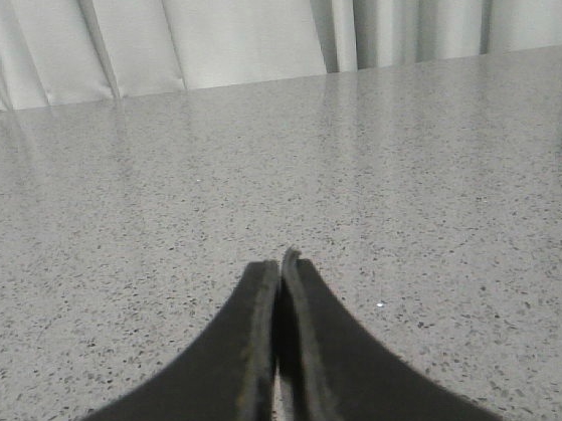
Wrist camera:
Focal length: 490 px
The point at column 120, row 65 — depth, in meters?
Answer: ~0.634 meters.
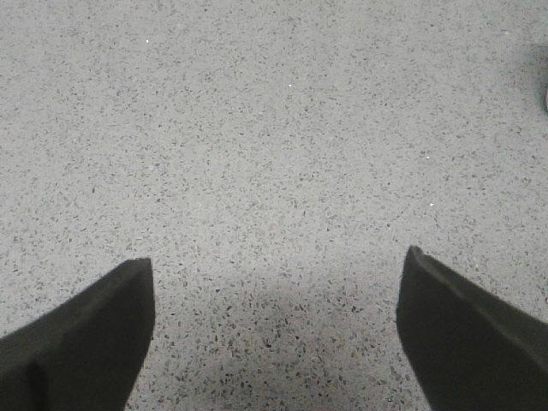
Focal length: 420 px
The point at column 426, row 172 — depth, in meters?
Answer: ~0.305 meters.
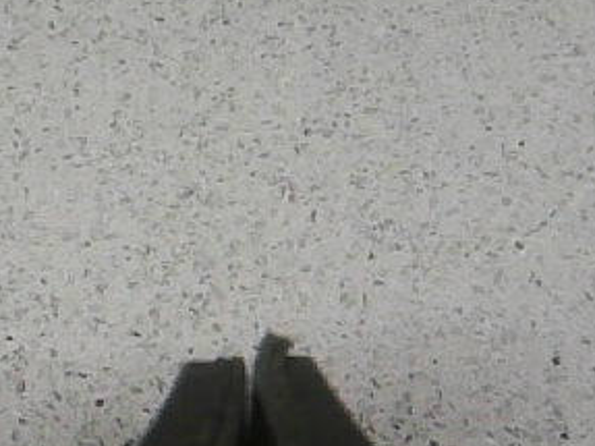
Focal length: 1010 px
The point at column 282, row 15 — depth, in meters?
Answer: ~0.316 meters.
